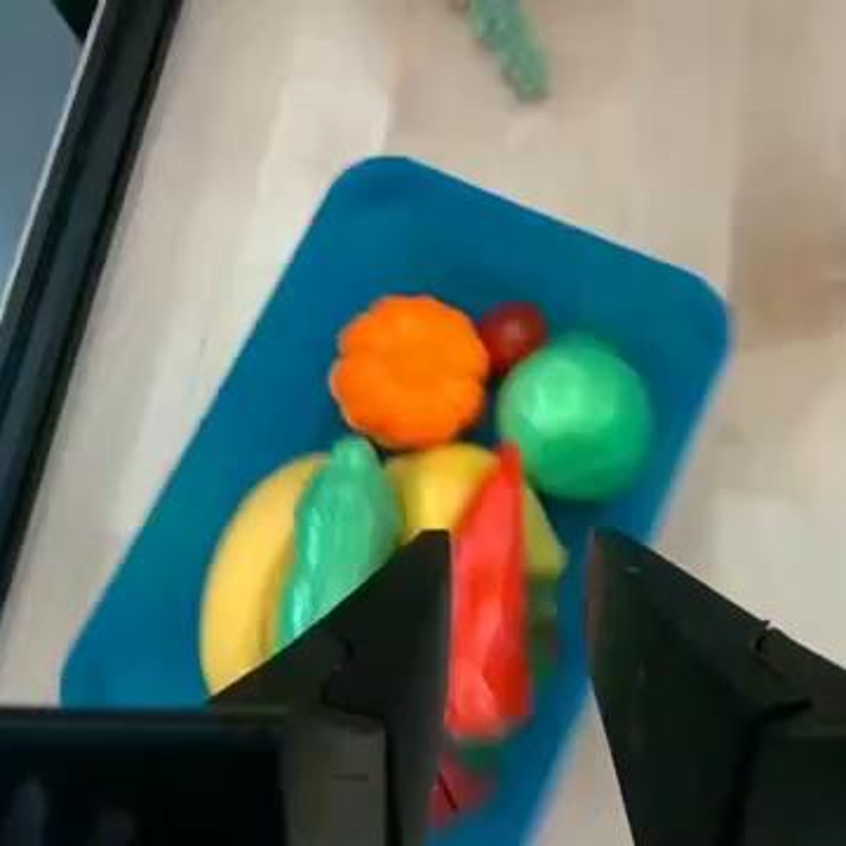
how far ahead along the gripper direction is the green ball near <579, 417>
(Unit: inches)

4.5

Hey, is the hand aimed at the orange pumpkin near <410, 370> to within about 0.5 inches? Answer yes or no.

No

does the gripper need to shift left to line up with the green pod near <332, 529>
Answer yes or no.

Yes

How far to the left or right of where the gripper is pointing is the black frame rail near <48, 353> in inches?

left by 5.9

Work out how far the gripper fingertips are from the red pepper near <492, 621>. (Unit: inches)

3.3

